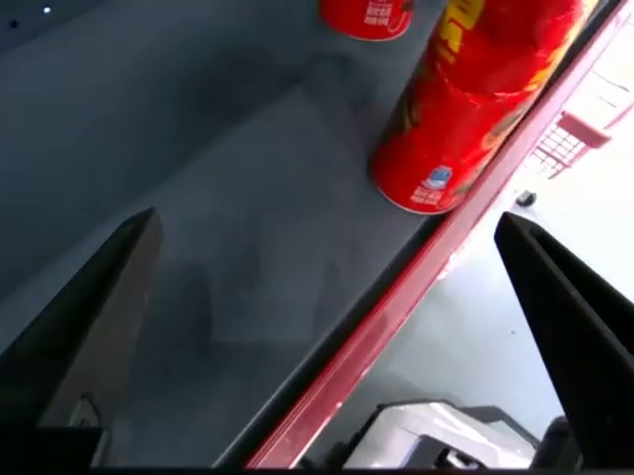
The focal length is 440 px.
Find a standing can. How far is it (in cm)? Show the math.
Location: (473, 107)
Edge pixels: (424, 56), (521, 118)
Apparent size = √((521 - 424)² + (118 - 56)²) = 115 px
Real size ≈ 5.5 cm
Distance from the camera = focal length × real size / apparent size = 440 × 5.5 / 115 = 21.0 cm
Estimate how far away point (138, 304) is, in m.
0.108
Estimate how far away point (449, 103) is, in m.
0.208
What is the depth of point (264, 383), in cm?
21.6
